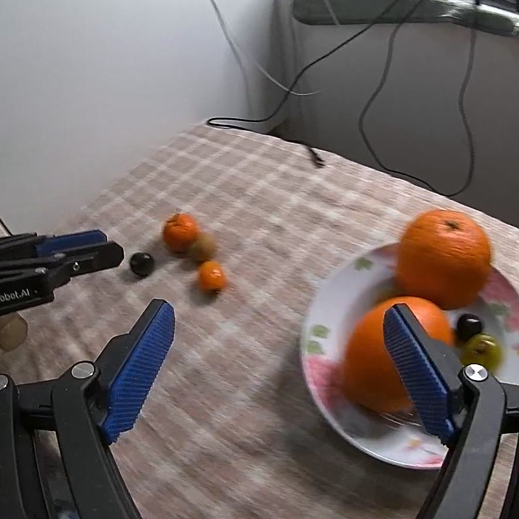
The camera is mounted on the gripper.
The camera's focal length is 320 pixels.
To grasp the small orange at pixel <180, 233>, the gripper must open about 3.9 centimetres.
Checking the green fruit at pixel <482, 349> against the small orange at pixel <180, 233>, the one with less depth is the green fruit.
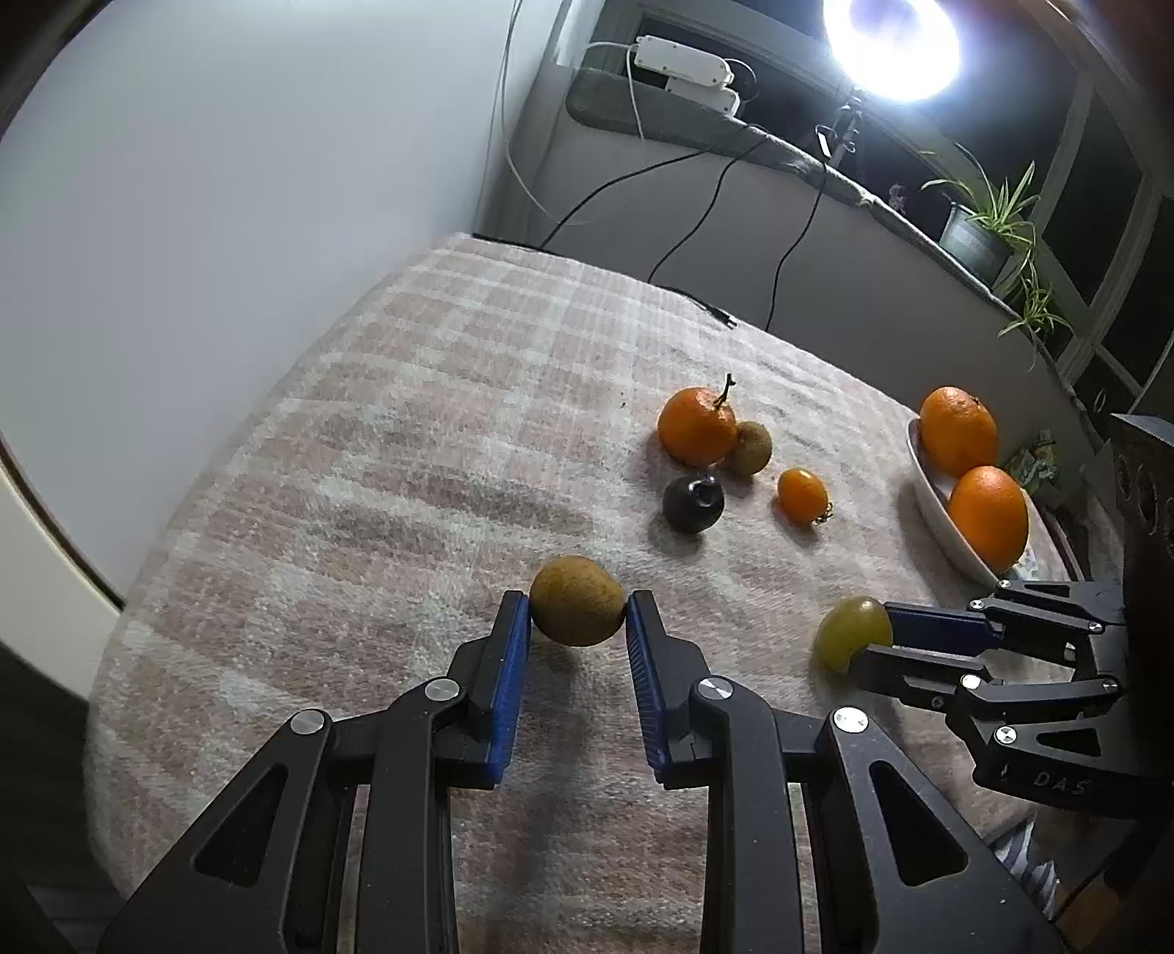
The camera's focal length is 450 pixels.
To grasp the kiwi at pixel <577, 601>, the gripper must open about 2.7 centimetres.
